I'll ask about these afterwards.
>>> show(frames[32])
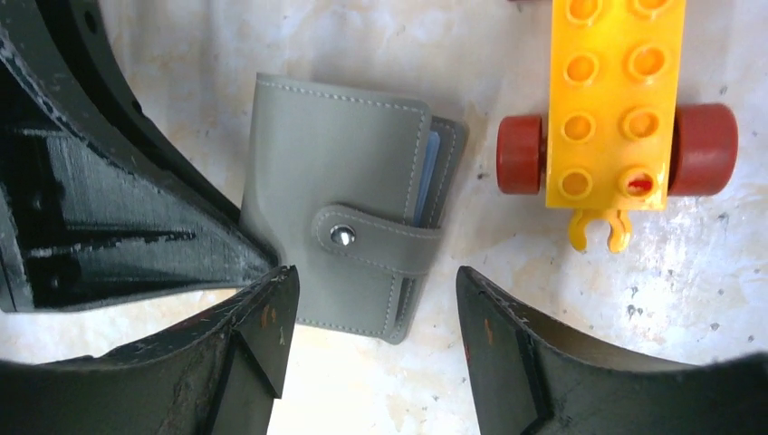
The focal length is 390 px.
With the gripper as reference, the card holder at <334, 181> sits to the left.
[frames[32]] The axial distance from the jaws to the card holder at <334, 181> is 24mm.
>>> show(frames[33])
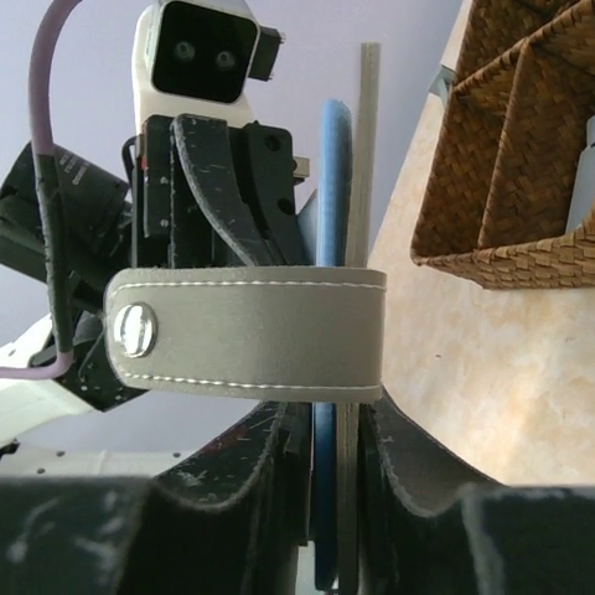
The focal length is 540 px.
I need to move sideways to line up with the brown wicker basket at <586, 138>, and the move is 176mm right.
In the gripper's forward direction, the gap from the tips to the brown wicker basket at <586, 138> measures 250mm.
